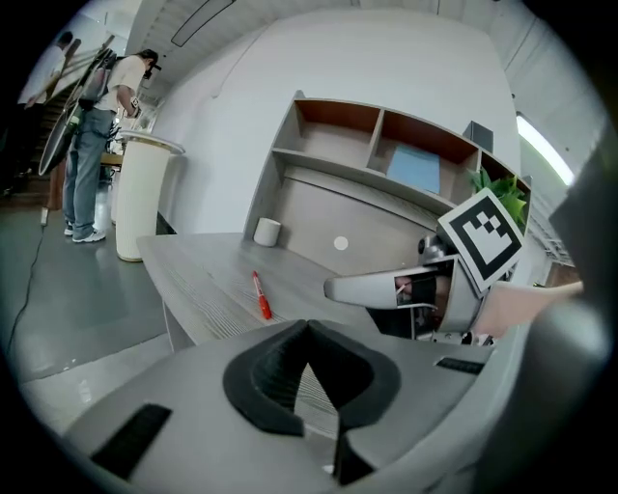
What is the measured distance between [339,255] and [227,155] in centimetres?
83.5

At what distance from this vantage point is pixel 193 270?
0.787 ft

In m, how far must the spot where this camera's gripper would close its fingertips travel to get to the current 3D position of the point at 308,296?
0.220

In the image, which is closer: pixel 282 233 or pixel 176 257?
pixel 176 257

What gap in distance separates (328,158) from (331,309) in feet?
1.278

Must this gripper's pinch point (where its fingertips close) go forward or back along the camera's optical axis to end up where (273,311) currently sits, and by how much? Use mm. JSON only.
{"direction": "forward", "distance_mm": 126}

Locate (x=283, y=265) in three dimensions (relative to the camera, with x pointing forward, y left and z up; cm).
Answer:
(42.8, 7.0, -6.9)

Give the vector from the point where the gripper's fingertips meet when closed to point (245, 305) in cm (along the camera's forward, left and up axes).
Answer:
(11.1, 10.9, -5.1)

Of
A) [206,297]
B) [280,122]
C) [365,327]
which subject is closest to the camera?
[206,297]

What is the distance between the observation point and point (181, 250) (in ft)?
0.908

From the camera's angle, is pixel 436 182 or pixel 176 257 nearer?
pixel 176 257

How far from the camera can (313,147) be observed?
51.8 centimetres

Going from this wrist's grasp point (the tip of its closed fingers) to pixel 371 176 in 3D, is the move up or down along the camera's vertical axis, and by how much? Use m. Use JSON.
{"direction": "up", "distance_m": 0.233}

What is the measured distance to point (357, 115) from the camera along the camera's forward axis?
0.374 m

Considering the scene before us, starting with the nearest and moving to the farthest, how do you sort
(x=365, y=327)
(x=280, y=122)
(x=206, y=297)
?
1. (x=206, y=297)
2. (x=365, y=327)
3. (x=280, y=122)

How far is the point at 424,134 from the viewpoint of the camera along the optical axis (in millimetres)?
311

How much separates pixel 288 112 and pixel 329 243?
0.497 m

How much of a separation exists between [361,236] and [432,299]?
41.3 centimetres

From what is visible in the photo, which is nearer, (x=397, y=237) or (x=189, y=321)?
(x=189, y=321)

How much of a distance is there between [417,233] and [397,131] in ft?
1.131

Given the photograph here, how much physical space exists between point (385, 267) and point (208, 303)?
505mm

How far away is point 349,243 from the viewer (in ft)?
1.661

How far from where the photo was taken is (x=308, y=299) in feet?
1.011

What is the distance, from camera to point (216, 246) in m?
0.373

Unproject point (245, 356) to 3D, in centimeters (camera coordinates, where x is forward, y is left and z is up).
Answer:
(4.9, 2.5, -4.7)

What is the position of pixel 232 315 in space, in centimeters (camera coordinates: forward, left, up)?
(18.9, 11.0, -10.9)

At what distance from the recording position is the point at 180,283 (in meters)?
0.194
